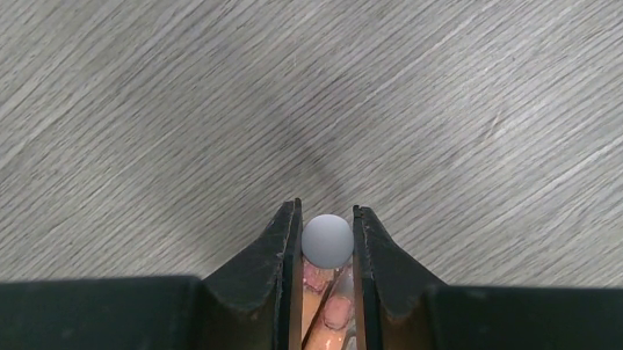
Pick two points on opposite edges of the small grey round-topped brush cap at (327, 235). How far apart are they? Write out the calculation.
True span ≈ 1.5 cm
Opposite edges: (327, 214), (327, 268)
Span in pixels = 268 − 214 = 54 px
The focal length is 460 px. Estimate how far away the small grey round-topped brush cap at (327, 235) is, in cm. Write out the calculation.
Depth = focal length × true span / span in pixels = 460 × 1.5 / 54 = 12.8 cm
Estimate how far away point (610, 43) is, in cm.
16.0
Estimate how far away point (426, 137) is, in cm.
16.8
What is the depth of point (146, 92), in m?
0.17
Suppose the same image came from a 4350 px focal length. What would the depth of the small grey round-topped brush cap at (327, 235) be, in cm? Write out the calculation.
Depth = focal length × true span / span in pixels = 4350 × 1.5 / 54 = 120.8 cm
